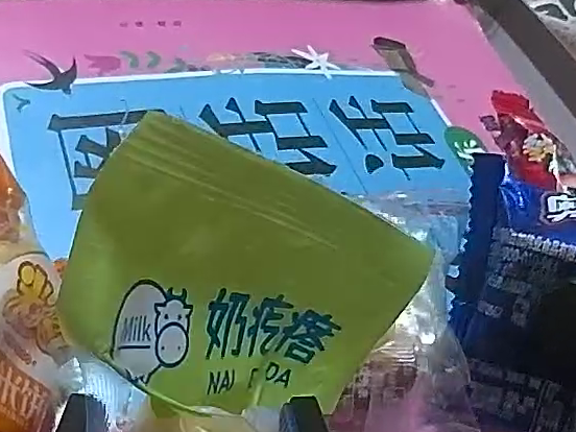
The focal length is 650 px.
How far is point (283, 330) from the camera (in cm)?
10.9
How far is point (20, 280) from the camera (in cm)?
11.4
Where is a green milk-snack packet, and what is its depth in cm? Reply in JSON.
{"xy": [225, 280], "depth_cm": 9.8}
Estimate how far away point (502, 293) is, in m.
0.137
